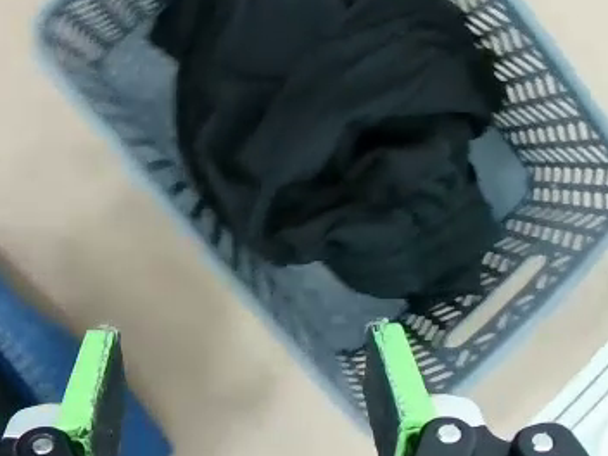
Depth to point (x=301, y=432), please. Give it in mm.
461 mm.

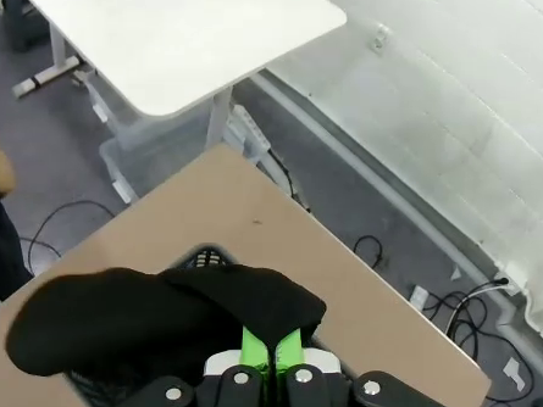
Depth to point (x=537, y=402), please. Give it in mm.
1481 mm.

